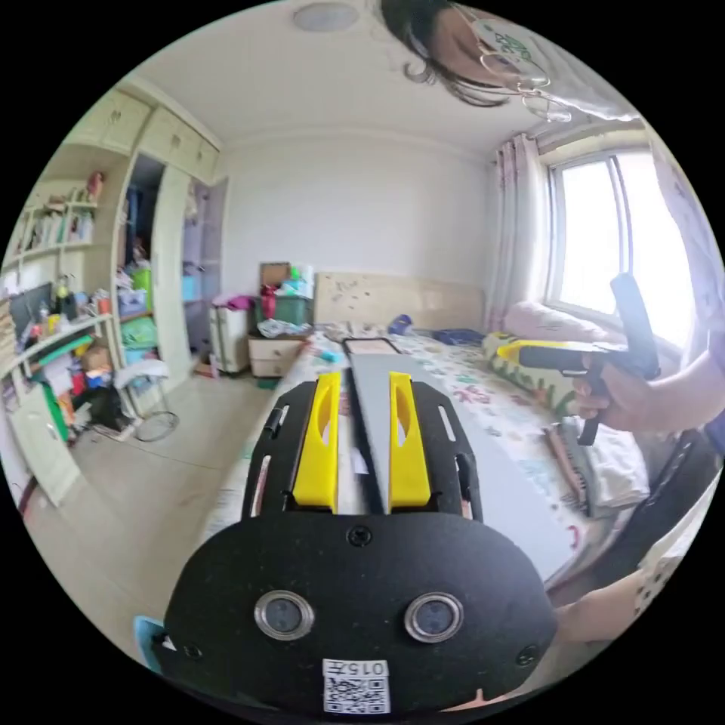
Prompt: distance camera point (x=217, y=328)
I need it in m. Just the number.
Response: 2.32

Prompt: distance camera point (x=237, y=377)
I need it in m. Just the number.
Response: 2.62

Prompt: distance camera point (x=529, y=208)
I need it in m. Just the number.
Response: 1.53

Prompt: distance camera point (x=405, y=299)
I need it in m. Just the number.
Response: 2.79

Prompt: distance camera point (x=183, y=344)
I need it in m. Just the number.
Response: 2.34

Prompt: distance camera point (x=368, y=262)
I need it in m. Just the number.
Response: 2.66

